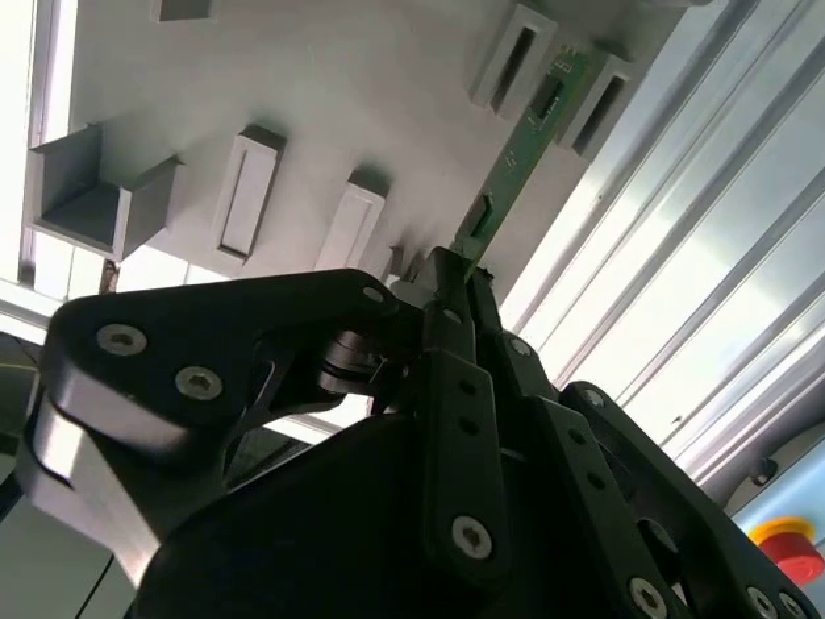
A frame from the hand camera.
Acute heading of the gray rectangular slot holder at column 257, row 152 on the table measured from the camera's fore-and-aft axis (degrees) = 22°
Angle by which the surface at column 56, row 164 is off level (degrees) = 86°
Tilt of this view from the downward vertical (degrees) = 31°
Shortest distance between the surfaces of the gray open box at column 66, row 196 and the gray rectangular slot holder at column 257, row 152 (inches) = 0.8 inches
